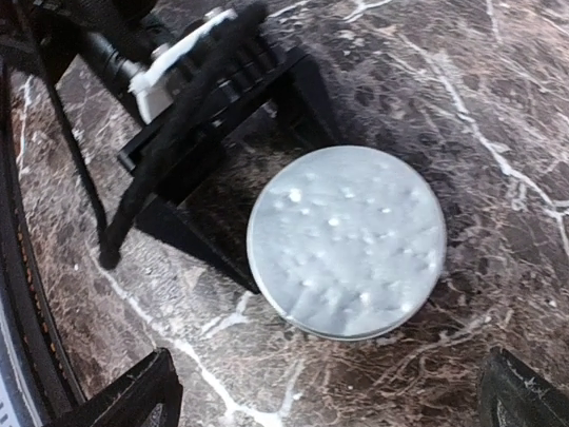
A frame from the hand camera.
The planar move that aligns the end effector with the round metal lid is 8mm right and 10mm up.
Looking through the camera, the round metal lid is about 149mm away.
